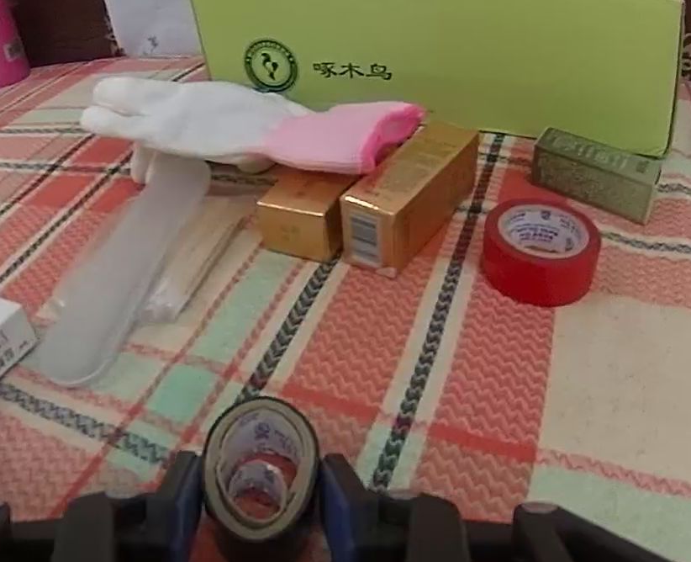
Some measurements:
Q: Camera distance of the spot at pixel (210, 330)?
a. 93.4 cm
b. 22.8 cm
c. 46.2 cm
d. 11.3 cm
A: b
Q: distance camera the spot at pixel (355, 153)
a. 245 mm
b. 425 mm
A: a
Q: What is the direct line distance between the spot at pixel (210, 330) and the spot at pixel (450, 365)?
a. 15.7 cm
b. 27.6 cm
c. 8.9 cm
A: c
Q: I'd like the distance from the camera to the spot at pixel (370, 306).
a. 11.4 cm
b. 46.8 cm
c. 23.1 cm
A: c
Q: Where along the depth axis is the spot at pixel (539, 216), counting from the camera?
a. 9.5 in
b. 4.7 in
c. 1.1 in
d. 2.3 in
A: a
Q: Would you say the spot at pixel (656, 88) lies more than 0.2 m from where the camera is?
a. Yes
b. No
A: a
